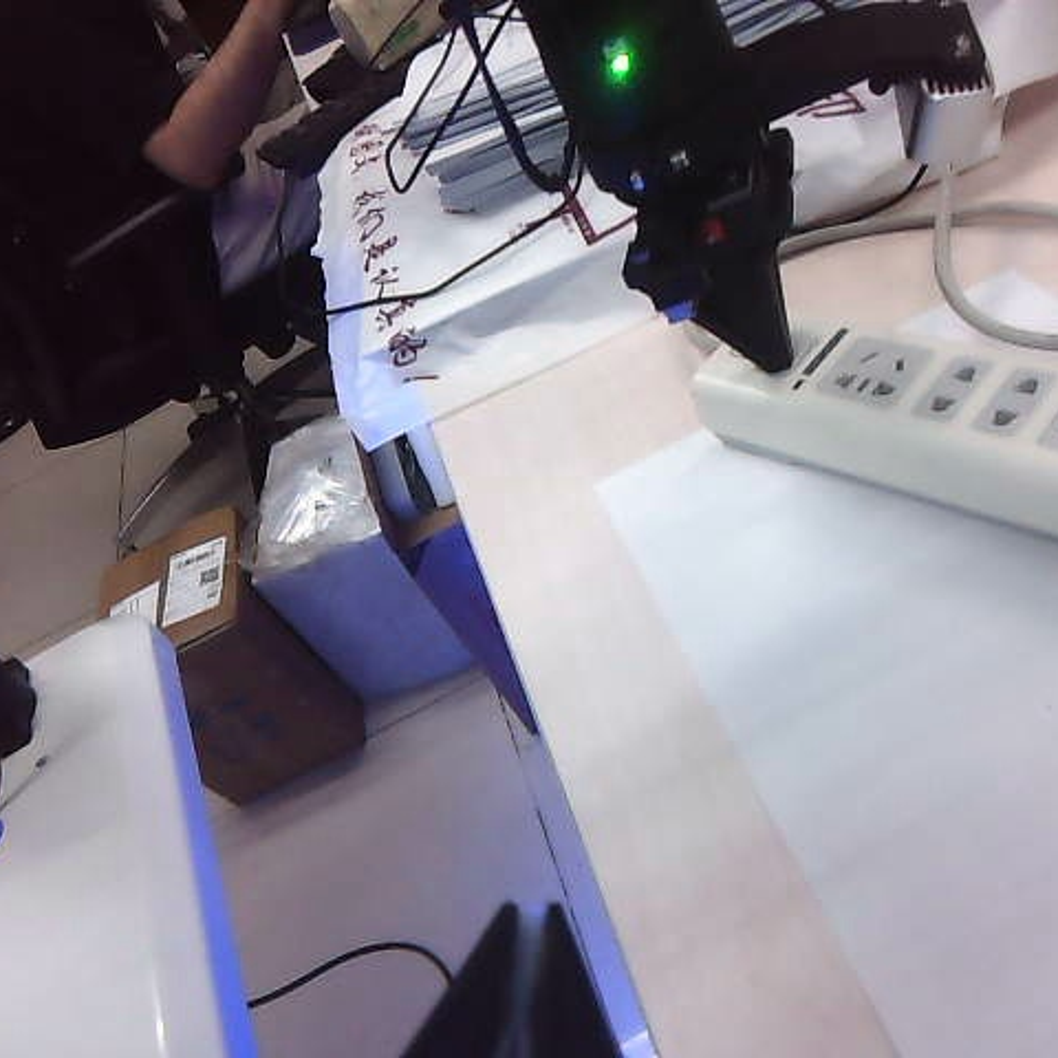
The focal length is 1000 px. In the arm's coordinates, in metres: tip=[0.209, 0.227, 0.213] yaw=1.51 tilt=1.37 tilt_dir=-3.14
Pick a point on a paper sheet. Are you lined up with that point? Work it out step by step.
Paper sheet: pixel (955, 695)
Where the gripper would land if lowered vertically: below the image
Offset right in the image ≈ 0.054 m
Offset up in the image ≈ 0.153 m
Image right, in the arm's axes = (cos(yaw), sin(yaw)) = (cos(1.51), sin(1.51)) = (0.061, 0.998)
Image up, in the arm's axes = (-sin(yaw), cos(yaw)) = (-0.998, 0.061)
Move = offset right · image right + offset up · image up = 0.054 · (0.061, 0.998) + 0.153 · (-0.998, 0.061) = (-0.149, 0.063) m
Target = tip + move = (0.209, 0.227) + (-0.149, 0.063) = (0.060, 0.290) m
Length of the move = √((-0.149)² + 0.063²) = 0.162 m
Lined up (within 0.02 m)? 0.162 ≥ 0.02, so no
